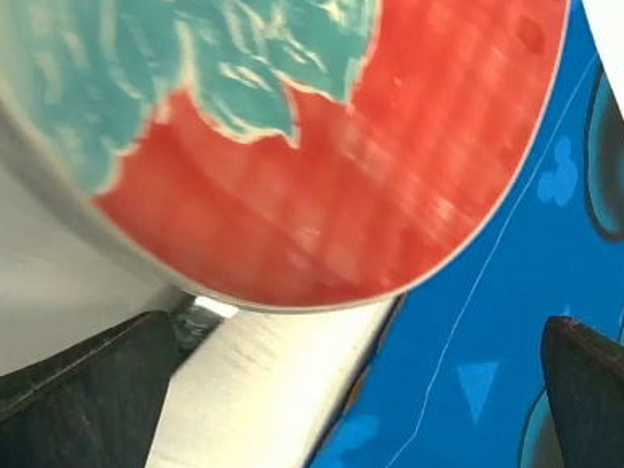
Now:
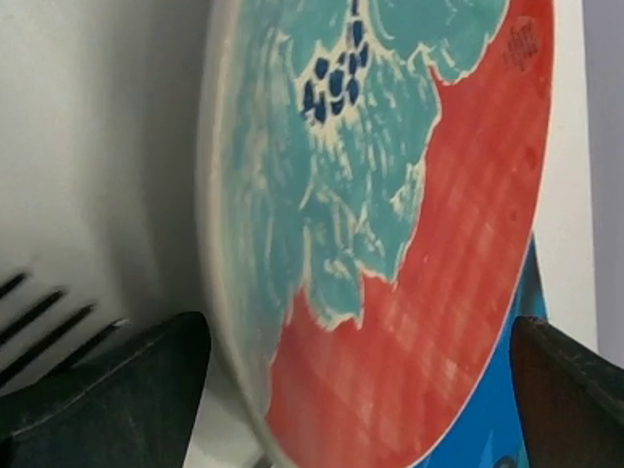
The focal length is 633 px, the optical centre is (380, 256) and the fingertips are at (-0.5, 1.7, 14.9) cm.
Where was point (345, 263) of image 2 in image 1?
[257, 71]
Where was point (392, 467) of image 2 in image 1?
[341, 296]
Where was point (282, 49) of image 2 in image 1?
out of view
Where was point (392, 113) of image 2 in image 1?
out of view
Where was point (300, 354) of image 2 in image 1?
[186, 158]
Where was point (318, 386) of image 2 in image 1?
[220, 196]
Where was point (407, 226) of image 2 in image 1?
[357, 40]
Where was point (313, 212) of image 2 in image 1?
[190, 6]
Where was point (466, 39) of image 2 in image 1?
out of view
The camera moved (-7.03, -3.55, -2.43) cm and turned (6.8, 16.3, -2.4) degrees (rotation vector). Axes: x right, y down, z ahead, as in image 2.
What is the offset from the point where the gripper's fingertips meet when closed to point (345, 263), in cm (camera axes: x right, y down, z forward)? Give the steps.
Same point in image 1: (257, 71)
Lens distortion: small
Without the rotation = (257, 71) rotated by (-6.8, -16.3, 2.4) degrees = (67, 127)
Shift in x = 67 - 345 = -278 px
Pixels from centre = 67 - 380 = -313 px
Depth = (focal length * move right - pixels from centre * move ahead) / shift = (633 * (-7.03) - (-313) * (-2.43)) / (-278) = (-4449.99 - 760.59) / (-278) = -5210.58 / (-278) = 18.7 cm
Right of the camera = (x - centre x) * depth / focal length = (345 - 380) * 18.7 / 633 = -1.0 cm
Down from the camera = (y - centre y) * depth / focal length = (263 - 256) * 18.7 / 633 = 0.2 cm
From the fingertips = (right, down, depth) - fingertips = (-1.0, 0.2, 18.7) - (-0.5, 1.7, 14.9) = (-0.5, -1.5, 3.8) cm
If I closed now, would that point be between the fingertips? no
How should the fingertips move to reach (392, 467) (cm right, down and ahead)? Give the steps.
Same point in image 1: (341, 296)
Lens distortion: small
Without the rotation = (341, 296) rotated by (-6.8, -16.3, 2.4) degrees = (146, 372)
Shift in x = 146 - 392 = -246 px
Pixels from centre = 146 - 380 = -234 px
Depth = (focal length * move right - pixels from centre * move ahead) / shift = (633 * (-7.03) - (-234) * (-2.43)) / (-246) = (-4449.99 - 568.62) / (-246) = -5018.61 / (-246) = 20.4 cm
Right of the camera = (x - centre x) * depth / focal length = (392 - 380) * 20.4 / 633 = 0.4 cm
Down from the camera = (y - centre y) * depth / focal length = (467 - 256) * 20.4 / 633 = 6.8 cm
From the fingertips = (right, down, depth) - fingertips = (0.4, 6.8, 20.4) - (-0.5, 1.7, 14.9) = (0.9, 5.1, 5.5) cm
If I closed now, would that point be between the fingertips? no
